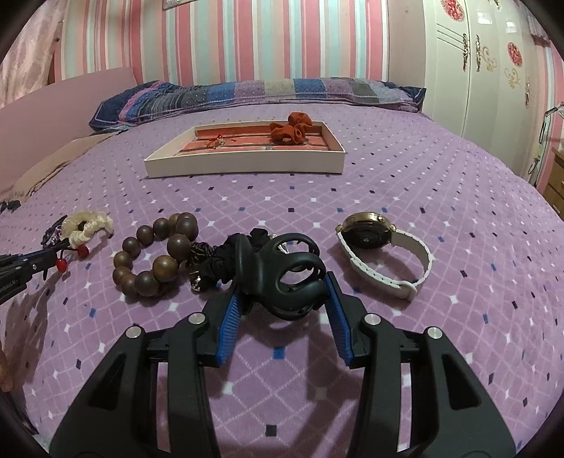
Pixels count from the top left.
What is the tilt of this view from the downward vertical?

About 51°

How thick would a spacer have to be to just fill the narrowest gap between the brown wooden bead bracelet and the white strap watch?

About 110 mm

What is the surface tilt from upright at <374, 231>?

About 2°

